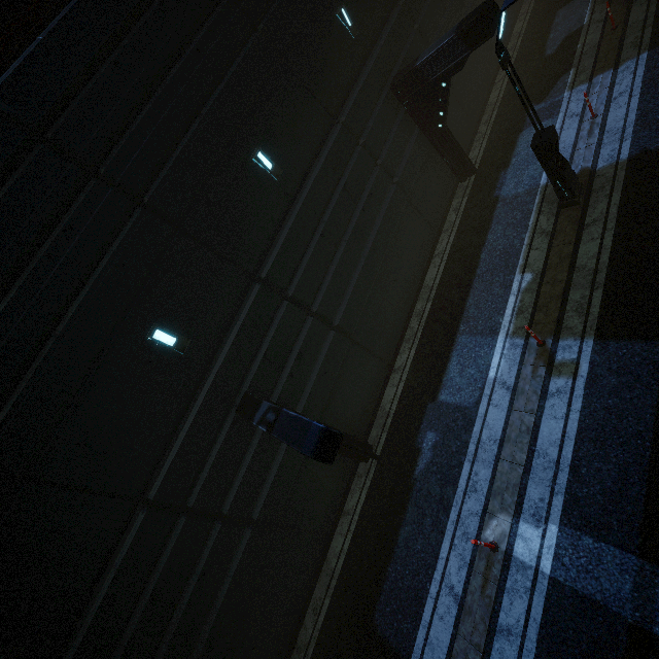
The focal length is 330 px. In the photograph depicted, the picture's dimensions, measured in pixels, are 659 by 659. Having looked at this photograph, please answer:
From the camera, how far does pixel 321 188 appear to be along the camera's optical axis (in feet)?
33.1

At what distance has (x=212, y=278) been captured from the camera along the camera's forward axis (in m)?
8.42

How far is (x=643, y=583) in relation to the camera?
5520 millimetres

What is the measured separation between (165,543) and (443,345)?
942 cm

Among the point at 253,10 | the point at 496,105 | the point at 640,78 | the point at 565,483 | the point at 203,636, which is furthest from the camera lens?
the point at 496,105

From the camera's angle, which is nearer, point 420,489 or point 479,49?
point 420,489

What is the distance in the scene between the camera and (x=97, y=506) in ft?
23.2

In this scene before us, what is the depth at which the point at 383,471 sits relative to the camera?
10.3 meters

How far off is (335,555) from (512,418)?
22.1 ft

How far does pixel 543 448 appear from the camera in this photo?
7477 mm

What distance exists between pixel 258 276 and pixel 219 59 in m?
5.45

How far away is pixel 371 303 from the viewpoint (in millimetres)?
11609

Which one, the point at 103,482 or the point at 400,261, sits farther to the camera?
the point at 400,261

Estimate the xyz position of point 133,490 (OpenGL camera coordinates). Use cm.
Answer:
(-443, -364, -745)

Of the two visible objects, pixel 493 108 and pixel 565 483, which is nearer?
pixel 565 483

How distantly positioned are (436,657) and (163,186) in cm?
1204

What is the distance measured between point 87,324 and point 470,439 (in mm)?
9448

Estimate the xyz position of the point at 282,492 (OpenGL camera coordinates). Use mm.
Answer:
(-1336, -4655, -9398)

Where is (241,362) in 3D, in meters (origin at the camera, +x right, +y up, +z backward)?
(-2.31, -0.88, -8.66)

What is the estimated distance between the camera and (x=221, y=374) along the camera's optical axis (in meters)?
8.37

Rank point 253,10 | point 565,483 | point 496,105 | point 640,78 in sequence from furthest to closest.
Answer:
point 496,105 > point 640,78 > point 253,10 > point 565,483

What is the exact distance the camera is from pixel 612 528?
6.08 meters

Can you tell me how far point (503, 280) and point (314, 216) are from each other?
6.20 meters
